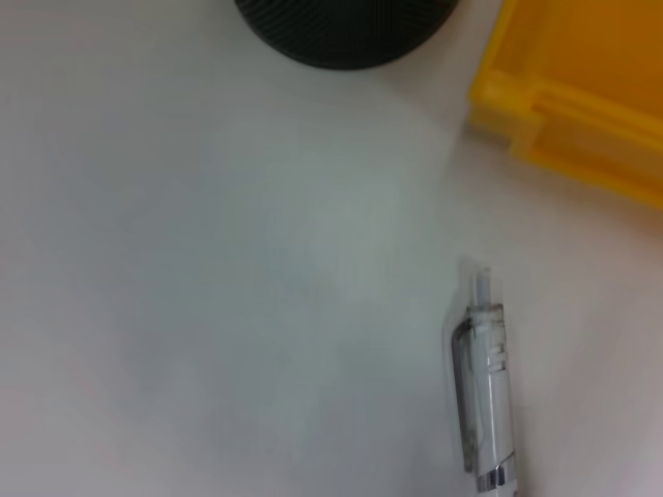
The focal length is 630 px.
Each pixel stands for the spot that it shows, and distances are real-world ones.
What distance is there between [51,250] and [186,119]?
0.061 meters

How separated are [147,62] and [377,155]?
8.2cm

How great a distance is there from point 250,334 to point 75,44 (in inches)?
4.47

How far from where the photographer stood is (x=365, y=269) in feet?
0.646

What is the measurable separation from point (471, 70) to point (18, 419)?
0.182m

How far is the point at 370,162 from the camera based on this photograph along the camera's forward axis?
0.657 ft

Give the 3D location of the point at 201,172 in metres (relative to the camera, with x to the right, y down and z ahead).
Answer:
(-0.044, -0.025, 0.204)

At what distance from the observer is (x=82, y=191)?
206 millimetres

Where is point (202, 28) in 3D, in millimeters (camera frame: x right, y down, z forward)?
(-45, -73, 208)

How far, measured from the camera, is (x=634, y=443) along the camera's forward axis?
18.5 centimetres

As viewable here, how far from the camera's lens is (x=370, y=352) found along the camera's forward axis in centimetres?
19.4

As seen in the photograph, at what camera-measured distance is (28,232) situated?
0.206 m

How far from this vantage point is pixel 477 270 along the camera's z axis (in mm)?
194

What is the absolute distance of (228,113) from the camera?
0.205 m
